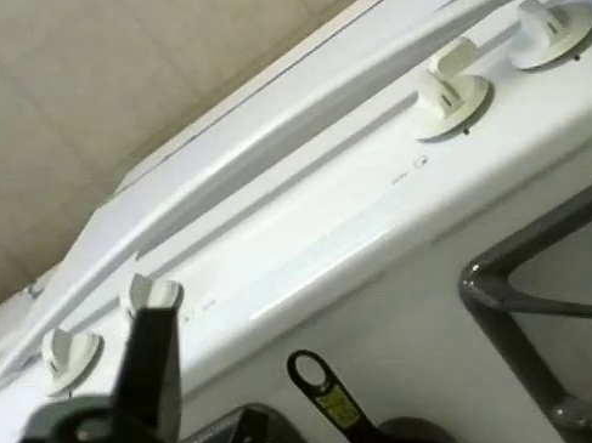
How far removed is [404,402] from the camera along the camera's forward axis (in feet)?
1.910

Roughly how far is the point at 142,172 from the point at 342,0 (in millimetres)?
417

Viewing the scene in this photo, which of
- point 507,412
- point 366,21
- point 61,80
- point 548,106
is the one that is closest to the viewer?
point 548,106

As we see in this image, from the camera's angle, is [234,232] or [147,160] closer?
[234,232]

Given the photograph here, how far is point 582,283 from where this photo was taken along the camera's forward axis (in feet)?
1.787

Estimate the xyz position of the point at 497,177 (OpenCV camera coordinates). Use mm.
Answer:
(115, -25, 517)

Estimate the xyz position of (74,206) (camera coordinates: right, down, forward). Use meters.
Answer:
(-0.397, -0.026, 1.580)

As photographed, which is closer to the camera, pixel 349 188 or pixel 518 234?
pixel 518 234

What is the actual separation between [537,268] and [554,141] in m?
0.081

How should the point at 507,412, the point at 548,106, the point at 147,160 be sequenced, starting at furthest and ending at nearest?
the point at 147,160
the point at 507,412
the point at 548,106

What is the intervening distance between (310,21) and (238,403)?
0.944 meters

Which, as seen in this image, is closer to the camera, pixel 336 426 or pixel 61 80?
pixel 336 426

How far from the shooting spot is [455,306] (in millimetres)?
555

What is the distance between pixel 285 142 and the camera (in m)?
0.698

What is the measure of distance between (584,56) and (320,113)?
0.215 m

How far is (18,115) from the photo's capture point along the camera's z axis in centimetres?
152.8

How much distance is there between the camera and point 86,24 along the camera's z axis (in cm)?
145.9

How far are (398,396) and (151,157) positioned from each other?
93.1 centimetres

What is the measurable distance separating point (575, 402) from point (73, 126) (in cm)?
113.9

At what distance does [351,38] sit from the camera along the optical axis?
1075 mm

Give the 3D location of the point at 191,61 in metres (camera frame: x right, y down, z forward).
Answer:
(-0.173, -0.265, 1.465)

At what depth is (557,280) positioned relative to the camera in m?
0.545

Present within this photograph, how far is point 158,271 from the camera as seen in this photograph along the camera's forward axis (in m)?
0.696
